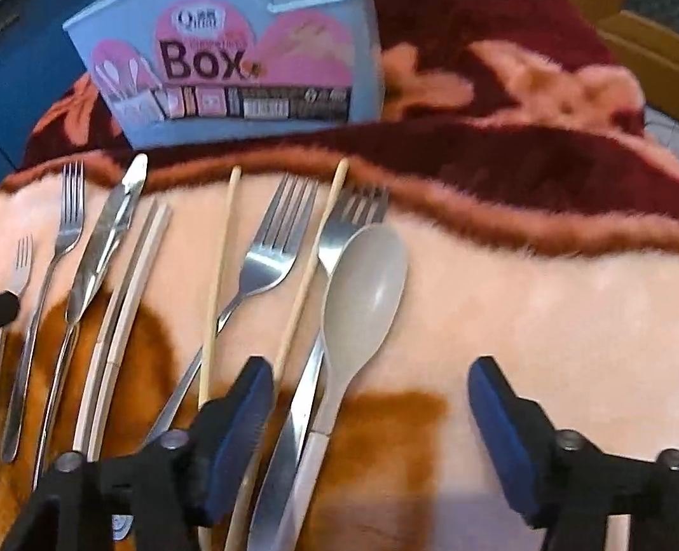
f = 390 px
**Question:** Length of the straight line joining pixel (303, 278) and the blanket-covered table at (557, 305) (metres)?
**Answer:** 0.102 metres

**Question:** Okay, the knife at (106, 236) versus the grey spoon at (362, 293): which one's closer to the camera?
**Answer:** The grey spoon

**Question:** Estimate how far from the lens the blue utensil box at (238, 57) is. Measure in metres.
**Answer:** 0.176 metres

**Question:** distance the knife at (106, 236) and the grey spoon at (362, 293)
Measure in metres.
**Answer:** 0.152 metres

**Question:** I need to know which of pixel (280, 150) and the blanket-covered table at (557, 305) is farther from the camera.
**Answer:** Pixel (280, 150)

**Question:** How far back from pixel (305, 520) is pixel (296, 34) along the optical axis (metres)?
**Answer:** 0.052 metres

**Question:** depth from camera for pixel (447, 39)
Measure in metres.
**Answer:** 0.245 metres

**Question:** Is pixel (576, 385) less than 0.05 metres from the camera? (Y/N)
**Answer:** N

